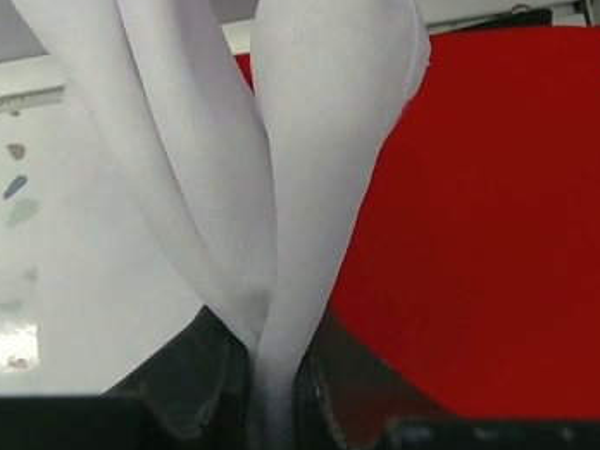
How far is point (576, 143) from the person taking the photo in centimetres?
34.4

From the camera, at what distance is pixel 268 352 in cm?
9.8

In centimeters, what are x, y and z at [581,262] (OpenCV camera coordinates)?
(14.0, 1.9, 34.1)

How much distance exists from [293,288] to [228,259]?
0.01 m

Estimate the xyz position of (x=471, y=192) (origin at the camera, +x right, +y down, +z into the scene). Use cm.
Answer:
(8.6, -1.7, 34.3)

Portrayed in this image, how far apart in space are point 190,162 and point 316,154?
0.80 inches

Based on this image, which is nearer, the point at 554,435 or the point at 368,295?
the point at 554,435

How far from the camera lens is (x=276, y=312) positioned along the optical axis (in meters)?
0.10

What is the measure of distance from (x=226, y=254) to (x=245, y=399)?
2.4 centimetres

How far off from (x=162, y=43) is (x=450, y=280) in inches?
10.30

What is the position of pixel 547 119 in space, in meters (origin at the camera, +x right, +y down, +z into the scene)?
(0.124, -0.053, 0.344)

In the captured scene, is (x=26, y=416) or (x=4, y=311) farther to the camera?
(x=4, y=311)

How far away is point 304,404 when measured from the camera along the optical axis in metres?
0.08

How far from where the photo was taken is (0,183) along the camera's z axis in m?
0.37

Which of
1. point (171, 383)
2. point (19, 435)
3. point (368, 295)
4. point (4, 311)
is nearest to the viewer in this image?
point (19, 435)

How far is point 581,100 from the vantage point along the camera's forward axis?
345 millimetres

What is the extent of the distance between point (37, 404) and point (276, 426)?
6.2 cm

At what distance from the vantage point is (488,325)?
33.6 centimetres

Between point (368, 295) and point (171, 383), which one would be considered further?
point (368, 295)

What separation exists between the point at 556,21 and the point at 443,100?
0.11 meters

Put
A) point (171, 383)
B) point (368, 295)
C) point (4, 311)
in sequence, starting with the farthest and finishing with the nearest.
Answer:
point (4, 311)
point (368, 295)
point (171, 383)

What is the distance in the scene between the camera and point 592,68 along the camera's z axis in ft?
1.13

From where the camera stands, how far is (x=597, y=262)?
341mm
